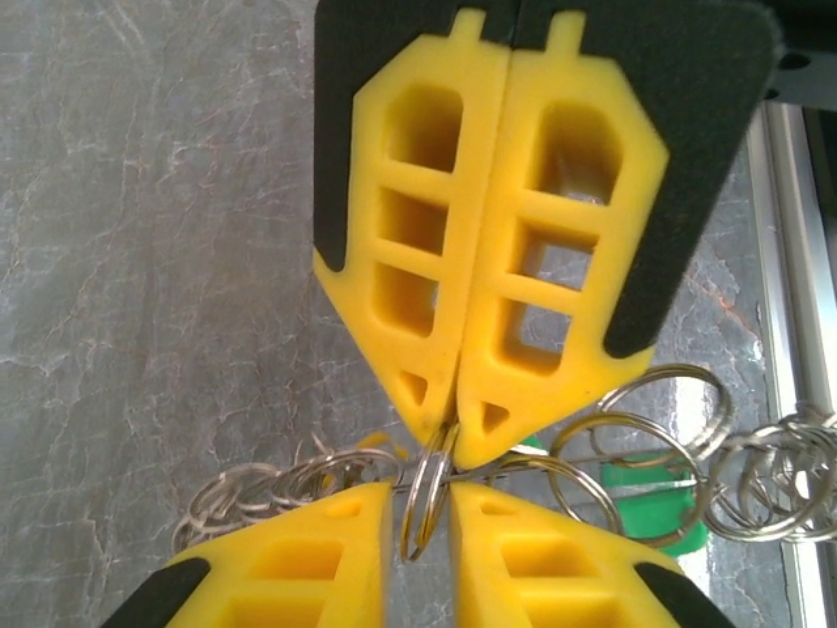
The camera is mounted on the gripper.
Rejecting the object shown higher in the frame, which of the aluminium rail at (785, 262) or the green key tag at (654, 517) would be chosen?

the green key tag

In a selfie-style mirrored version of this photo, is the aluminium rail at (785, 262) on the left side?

yes

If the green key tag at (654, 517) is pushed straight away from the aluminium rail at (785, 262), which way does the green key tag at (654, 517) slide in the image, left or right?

left

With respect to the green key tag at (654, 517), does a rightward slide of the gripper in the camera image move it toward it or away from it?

toward it

